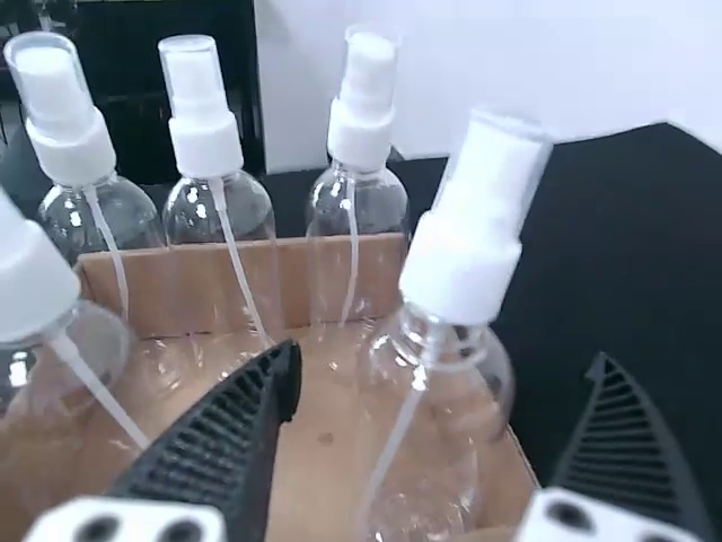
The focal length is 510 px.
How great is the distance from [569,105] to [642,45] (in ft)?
0.383

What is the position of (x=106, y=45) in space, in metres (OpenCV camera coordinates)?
(-0.601, -0.533, 1.250)

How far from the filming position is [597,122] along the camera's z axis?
0.583m

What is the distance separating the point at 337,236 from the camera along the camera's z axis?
197 mm

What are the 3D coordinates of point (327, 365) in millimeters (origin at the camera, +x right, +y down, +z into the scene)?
(-12, 46, 234)

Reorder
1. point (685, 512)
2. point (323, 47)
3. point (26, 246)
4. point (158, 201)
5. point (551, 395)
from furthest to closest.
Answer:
point (323, 47) > point (158, 201) > point (551, 395) > point (26, 246) > point (685, 512)

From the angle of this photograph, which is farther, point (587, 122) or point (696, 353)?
point (587, 122)

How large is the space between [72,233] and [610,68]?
1.824ft

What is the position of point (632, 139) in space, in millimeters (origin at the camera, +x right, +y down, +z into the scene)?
(242, -109, 449)

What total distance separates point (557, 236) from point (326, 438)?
21.0 cm

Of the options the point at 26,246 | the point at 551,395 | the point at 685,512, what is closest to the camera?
the point at 685,512

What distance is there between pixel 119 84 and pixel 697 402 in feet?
4.652

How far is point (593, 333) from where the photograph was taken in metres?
0.265

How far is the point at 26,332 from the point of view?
11.2cm

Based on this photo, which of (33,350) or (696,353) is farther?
(696,353)

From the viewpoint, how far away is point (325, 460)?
201mm

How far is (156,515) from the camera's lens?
0.239 feet

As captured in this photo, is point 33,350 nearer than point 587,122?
Yes

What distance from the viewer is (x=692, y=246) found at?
1.084 ft

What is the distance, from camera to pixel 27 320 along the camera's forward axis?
11.1 cm

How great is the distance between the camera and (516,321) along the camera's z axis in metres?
0.269

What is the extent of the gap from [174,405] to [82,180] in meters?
0.099

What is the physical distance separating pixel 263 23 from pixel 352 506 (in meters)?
1.818
